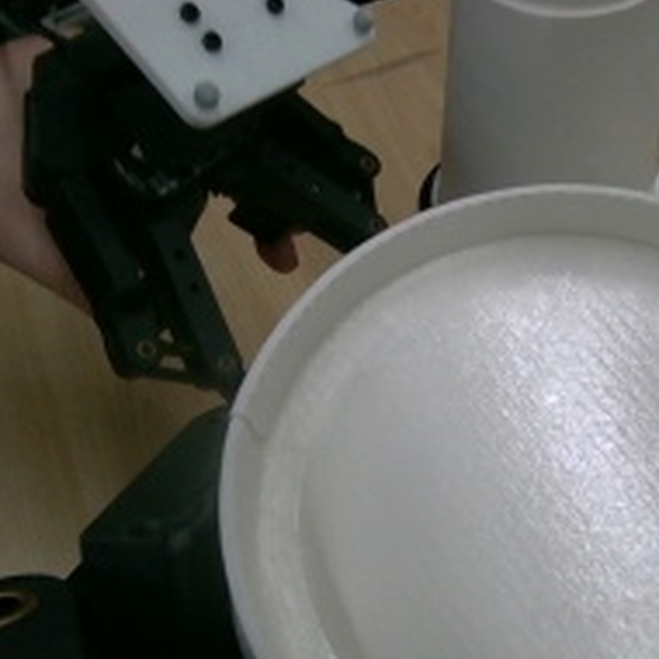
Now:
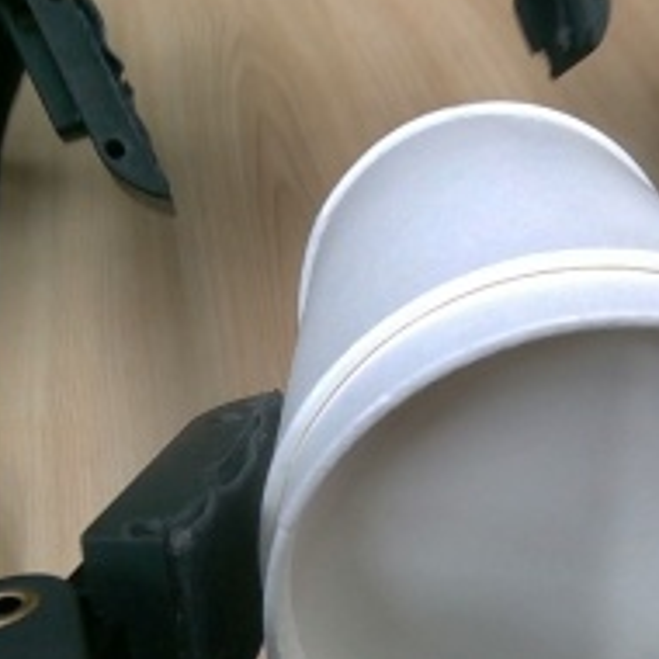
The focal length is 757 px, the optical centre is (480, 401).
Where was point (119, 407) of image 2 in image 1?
hidden
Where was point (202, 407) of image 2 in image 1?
hidden
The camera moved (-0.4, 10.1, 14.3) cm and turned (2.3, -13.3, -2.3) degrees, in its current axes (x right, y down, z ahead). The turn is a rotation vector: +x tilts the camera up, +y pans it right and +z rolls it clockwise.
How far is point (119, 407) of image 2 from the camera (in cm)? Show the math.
Same point in image 1: hidden, so can't triangulate
Depth: about 26.0 cm
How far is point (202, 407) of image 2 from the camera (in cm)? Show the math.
Same point in image 1: hidden, so can't triangulate
Depth: about 25.3 cm
